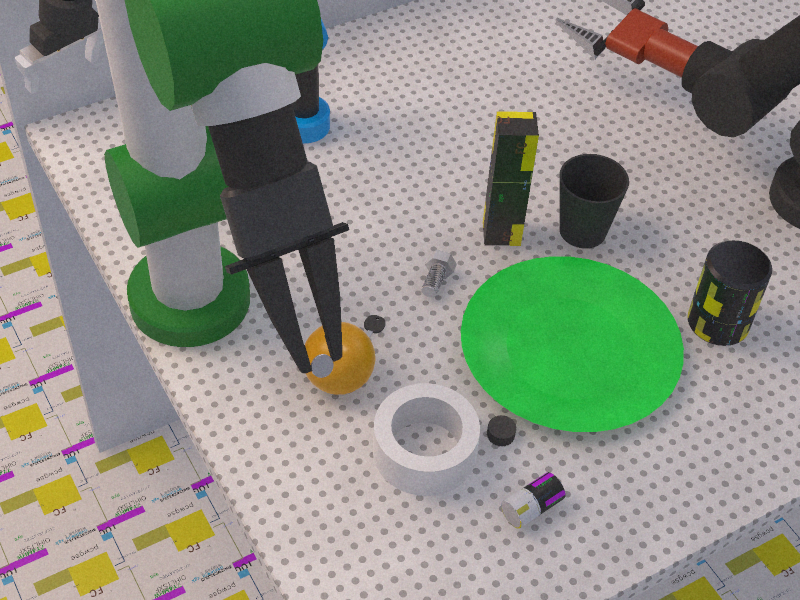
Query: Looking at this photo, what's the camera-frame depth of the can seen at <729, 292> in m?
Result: The can seen at <729, 292> sits about 1.43 m away.
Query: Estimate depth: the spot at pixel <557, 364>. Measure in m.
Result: Around 1.48 m.
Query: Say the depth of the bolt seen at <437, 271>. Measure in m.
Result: Maybe 1.53 m.
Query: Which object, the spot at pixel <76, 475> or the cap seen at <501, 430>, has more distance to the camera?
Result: I'd go with the spot at pixel <76, 475>.
